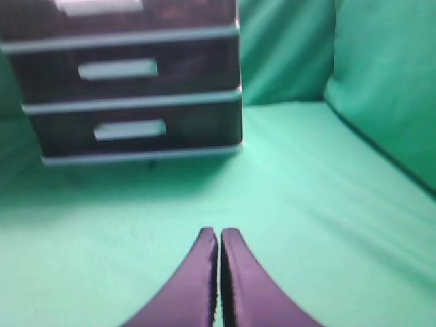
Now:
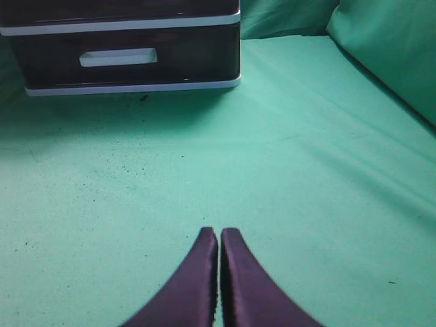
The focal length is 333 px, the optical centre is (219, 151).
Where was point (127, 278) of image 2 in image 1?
out of view
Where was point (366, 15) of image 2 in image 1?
[357, 85]
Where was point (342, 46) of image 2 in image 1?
[338, 112]
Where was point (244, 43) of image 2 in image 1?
[246, 111]
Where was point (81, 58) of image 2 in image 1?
[95, 131]
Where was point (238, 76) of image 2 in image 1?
[241, 142]
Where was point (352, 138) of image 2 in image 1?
[352, 201]
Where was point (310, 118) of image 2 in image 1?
[311, 182]
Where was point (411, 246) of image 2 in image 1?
[415, 312]
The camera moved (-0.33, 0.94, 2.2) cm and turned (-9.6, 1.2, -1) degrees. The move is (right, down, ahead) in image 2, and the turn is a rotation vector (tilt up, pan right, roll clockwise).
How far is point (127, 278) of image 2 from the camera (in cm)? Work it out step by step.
In image 1: out of view, so can't triangulate
Depth ≈ 26.4 cm
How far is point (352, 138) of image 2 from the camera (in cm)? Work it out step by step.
In image 1: (352, 201)
Lens distortion: small
With the camera's turn undone = (352, 201) rotated by (9.6, -1.2, 1) degrees = (342, 147)
Parallax in x = 342 − 352 = -10 px
Pixels from centre = 342 − 219 = 123 px
Depth = (focal length × move right − pixels from centre × move ahead) ÷ parallax = (333 × (-0.33) − 123 × 2.2) ÷ (-10) = (-109.89 − 270.6) ÷ (-10) = -380.49 ÷ (-10) = 38.0 cm
